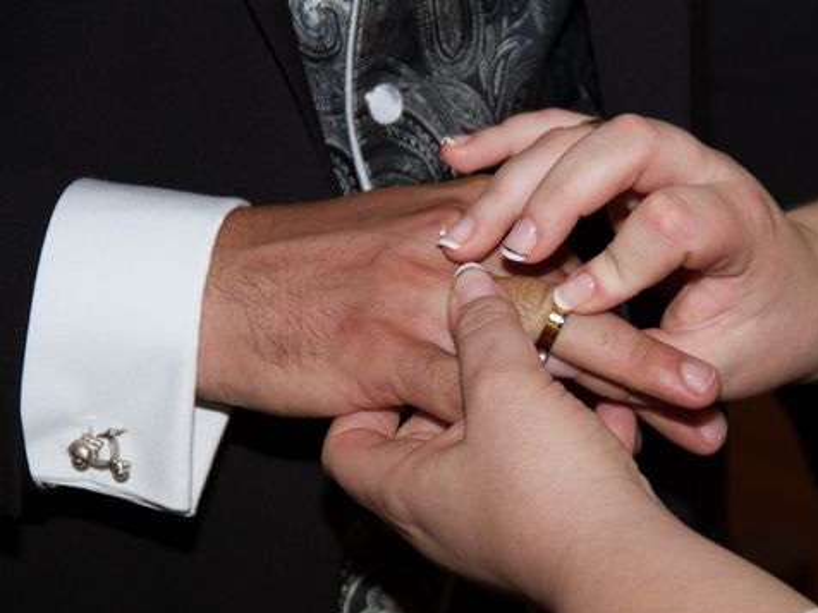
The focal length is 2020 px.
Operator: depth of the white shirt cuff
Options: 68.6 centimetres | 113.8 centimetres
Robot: 68.6 centimetres
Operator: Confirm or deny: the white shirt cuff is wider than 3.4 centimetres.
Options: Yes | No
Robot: Yes
